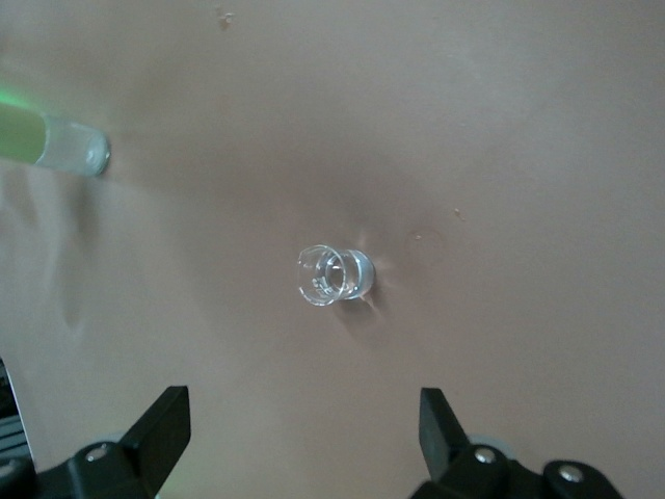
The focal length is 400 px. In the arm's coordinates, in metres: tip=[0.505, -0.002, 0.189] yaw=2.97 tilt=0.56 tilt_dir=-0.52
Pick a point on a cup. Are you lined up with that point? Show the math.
Cup: at (347, 283)
Where the gripper would land: (442, 335)
Error right in the image ≈ -0.077 m
Error up in the image ≈ 0.044 m
Image right, in the arm's axes = (cos(yaw), sin(yaw)) = (cos(2.97), sin(2.97)) = (-0.985, 0.171)
Image up, in the arm's axes = (-sin(yaw), cos(yaw)) = (-0.171, -0.985)
Move = error right · image right + error up · image up = -0.077 · (-0.985, 0.171) + 0.044 · (-0.171, -0.985) = (0.068, -0.057) m
New position = tip + move = (0.505, -0.002) + (0.068, -0.057) = (0.573, -0.059) m
Length of the move = √(0.068² + (-0.057)²) = 0.089 m
Lined up (within 0.02 m)? 0.089 ≥ 0.02, so no
